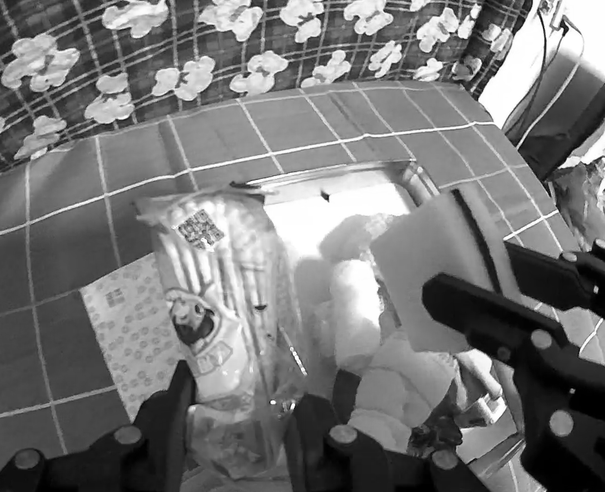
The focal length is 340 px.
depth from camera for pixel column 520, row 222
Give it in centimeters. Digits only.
40.6
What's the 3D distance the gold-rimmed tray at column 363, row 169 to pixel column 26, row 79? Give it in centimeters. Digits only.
34.0
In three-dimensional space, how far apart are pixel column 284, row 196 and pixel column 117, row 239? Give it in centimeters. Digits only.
15.8
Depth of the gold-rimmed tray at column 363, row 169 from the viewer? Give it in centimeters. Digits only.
32.5
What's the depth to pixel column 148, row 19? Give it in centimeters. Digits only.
25.0
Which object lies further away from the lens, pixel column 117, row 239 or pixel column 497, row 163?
pixel column 497, row 163
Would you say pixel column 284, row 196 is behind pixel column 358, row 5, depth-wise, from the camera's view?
no
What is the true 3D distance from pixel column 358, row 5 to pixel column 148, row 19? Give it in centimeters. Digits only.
25.8
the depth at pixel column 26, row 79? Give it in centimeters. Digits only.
21.4
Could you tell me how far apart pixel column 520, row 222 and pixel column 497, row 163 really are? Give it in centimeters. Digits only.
10.6
